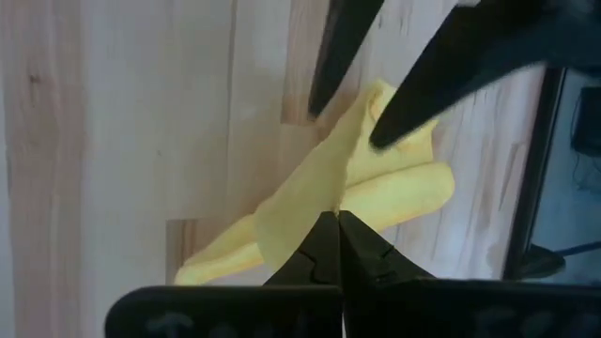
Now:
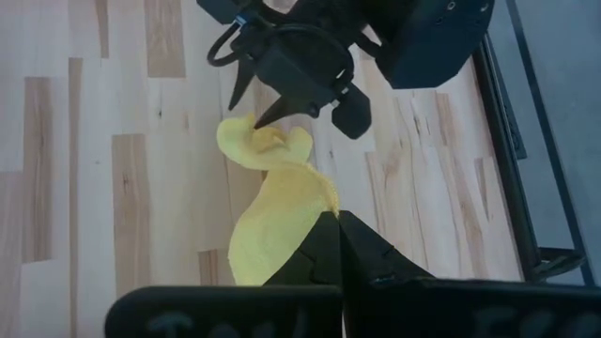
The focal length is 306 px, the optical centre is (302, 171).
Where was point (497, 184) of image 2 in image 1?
[519, 176]
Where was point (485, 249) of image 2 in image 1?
[485, 243]
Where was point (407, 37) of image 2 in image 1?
moved
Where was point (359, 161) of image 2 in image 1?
hidden
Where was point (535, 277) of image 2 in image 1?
[516, 275]
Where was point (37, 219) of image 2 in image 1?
out of view
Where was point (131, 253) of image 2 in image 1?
[49, 213]
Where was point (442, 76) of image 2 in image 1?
moved
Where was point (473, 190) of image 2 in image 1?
[499, 179]
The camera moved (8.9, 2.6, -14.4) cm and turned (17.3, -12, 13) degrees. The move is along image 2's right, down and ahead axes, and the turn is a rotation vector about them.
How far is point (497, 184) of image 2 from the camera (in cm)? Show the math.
Same point in image 1: (519, 176)
Lens distortion: small
With the camera's turn undone = (519, 176) rotated by (-17.3, 12, -13) degrees = (649, 211)
Disparity in x = 649 - 497 = 152 px
Pixels from centre = 649 - 302 = 347 px
Depth = (focal length · move right - pixels from centre · move ahead) / disparity = (306 · 8.9 - 347 · (-14.4)) / 152 = (2723.4 - (-4996.8)) / 152 = 7720.2 / 152 = 50.8 cm
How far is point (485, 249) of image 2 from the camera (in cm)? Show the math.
Same point in image 1: (485, 243)
Lens distortion: small
With the camera's turn undone = (485, 243) rotated by (-17.3, 12, -13) degrees = (646, 307)
Disparity in x = 646 - 485 = 161 px
Pixels from centre = 646 - 302 = 344 px
Depth = (focal length · move right - pixels from centre · move ahead) / disparity = (306 · 8.9 - 344 · (-14.4)) / 161 = (2723.4 - (-4953.6)) / 161 = 7677 / 161 = 47.7 cm
